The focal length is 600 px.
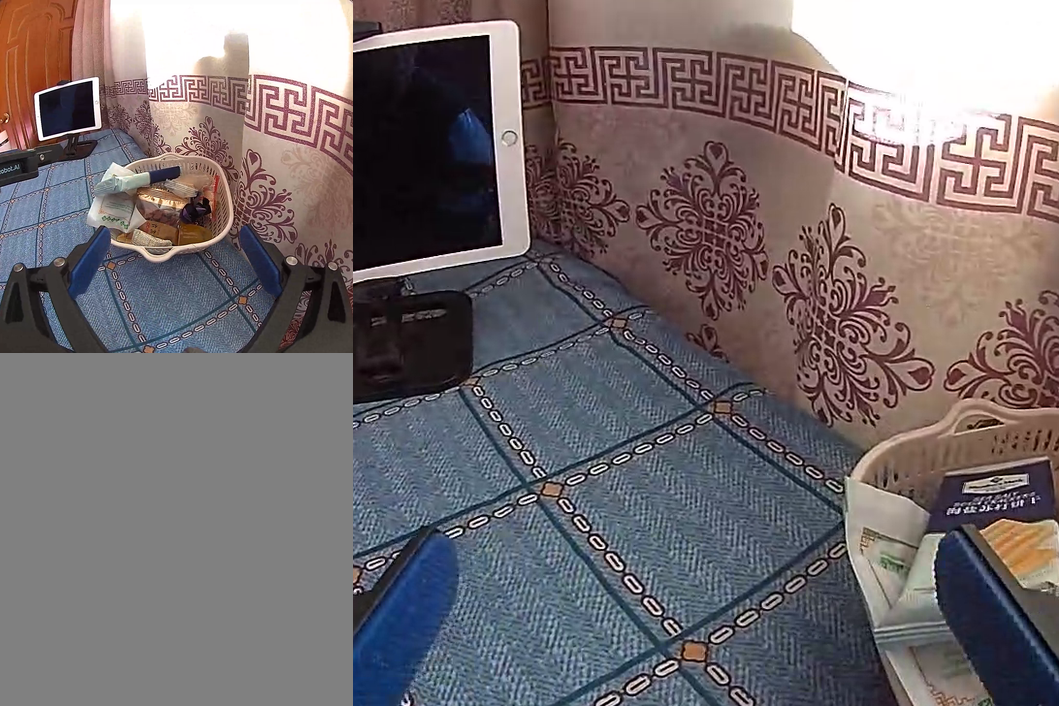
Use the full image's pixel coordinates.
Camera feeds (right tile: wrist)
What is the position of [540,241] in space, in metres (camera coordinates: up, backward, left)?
(0.116, -0.597, 0.171)

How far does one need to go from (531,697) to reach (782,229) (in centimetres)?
31.5

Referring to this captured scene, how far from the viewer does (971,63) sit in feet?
0.753

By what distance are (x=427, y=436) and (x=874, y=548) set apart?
0.285m

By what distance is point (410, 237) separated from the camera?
1.189 ft

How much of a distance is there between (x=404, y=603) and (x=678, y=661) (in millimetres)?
189

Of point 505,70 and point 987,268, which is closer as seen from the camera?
point 987,268

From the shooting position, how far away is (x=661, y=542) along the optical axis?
300 mm

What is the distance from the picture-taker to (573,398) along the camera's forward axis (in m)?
0.399

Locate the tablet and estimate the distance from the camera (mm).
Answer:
(359, 168), 329 mm

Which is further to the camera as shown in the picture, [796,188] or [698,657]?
[796,188]

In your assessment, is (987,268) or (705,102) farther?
(705,102)

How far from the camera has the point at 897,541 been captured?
0.215m

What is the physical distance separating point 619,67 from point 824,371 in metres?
0.280

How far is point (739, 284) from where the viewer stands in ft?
1.507

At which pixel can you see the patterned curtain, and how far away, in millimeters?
(893, 275), 294 millimeters

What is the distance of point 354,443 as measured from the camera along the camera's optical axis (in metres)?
0.340

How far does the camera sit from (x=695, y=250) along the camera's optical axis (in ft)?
1.600

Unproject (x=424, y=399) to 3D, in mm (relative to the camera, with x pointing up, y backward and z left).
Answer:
(-32, -385, 196)
